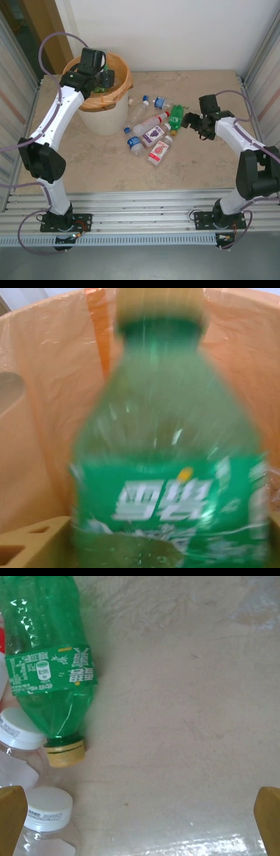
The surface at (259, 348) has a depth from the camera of 14.8 cm.
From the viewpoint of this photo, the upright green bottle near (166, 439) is 7.7 cm away.
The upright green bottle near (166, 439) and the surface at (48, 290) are 39.3 cm apart.
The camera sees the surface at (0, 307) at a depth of 39.9 cm.
